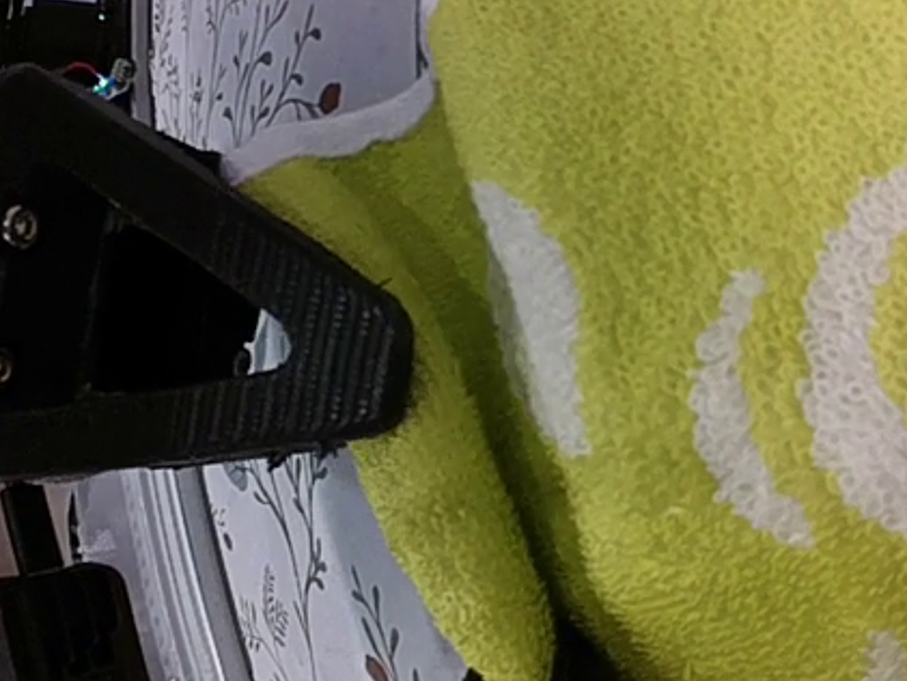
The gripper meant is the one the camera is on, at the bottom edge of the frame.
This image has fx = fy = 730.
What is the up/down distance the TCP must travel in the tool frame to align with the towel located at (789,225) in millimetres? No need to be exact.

Up: 65 millimetres

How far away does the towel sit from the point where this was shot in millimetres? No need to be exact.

63 millimetres

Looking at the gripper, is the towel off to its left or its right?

Right

